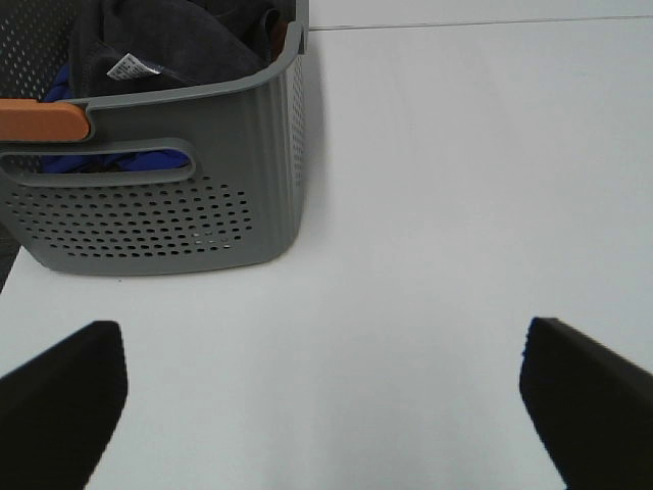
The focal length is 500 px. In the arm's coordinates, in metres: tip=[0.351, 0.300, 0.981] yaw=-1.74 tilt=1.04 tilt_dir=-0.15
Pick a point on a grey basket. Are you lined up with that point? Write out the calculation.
Grey basket: pixel (203, 203)
Going straight down, the gripper lands: below the image
Offset right in the image ≈ -0.089 m
Offset up in the image ≈ 0.186 m
Image right, in the arm's axes = (cos(yaw), sin(yaw)) = (cos(-1.74), sin(-1.74)) = (-0.168, -0.986)
Image up, in the arm's axes = (-sin(yaw), cos(yaw)) = (0.986, -0.168)
Move = offset right * image right + offset up * image up = -0.089 * (-0.168, -0.986) + 0.186 * (0.986, -0.168) = (0.198, 0.057) m
Goal = tip + move = (0.351, 0.300) + (0.198, 0.057) = (0.549, 0.357) m
Distance to move = sqrt(0.198^2 + 0.057^2) = 0.206 m
Lined up (within 0.02 m)? 0.206 >= 0.02, so no
